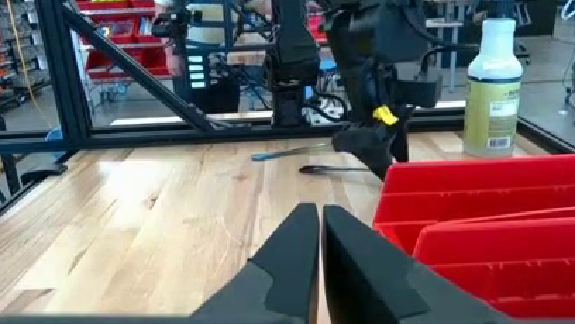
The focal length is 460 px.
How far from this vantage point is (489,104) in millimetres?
612

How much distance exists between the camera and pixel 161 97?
73.7cm

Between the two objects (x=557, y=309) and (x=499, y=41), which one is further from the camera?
(x=499, y=41)

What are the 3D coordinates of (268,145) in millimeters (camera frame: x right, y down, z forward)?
(-31, -26, 730)

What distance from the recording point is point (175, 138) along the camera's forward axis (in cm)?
76.4

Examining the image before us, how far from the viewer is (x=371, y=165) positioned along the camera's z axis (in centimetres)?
55.1

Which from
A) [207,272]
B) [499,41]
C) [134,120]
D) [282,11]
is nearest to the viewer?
[207,272]

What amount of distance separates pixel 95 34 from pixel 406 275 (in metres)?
0.735

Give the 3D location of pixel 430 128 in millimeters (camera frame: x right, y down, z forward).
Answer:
(235, -55, 760)

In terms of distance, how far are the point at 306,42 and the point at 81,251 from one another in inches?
17.15

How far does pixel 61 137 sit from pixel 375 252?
2.622 feet

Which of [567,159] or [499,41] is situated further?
[499,41]

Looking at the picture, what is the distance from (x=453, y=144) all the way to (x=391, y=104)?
223 millimetres

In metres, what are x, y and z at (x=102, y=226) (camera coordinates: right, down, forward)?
(-0.208, 0.071, 0.511)

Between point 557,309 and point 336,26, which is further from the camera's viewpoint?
point 336,26

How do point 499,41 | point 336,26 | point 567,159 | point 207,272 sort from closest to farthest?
point 567,159
point 207,272
point 336,26
point 499,41

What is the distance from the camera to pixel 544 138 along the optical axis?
66.9 centimetres

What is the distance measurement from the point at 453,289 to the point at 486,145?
24.28 inches

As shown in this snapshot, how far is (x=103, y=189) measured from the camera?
609mm

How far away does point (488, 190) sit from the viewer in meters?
0.369

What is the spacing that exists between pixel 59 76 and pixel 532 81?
16.156 ft

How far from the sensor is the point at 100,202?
571 mm

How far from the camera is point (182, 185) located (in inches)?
23.84
